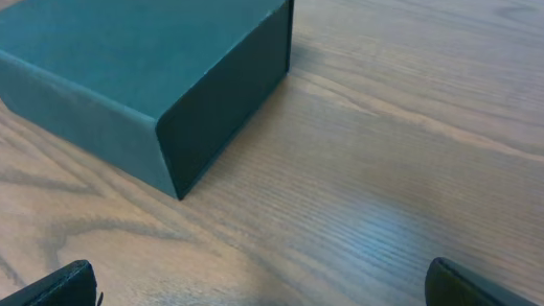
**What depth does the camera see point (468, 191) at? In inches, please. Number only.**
10.3

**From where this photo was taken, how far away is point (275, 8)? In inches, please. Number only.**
10.7

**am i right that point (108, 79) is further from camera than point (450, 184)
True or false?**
False.

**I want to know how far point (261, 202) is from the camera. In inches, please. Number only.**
9.9

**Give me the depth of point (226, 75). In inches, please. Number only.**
9.5

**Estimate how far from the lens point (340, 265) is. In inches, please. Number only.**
8.7

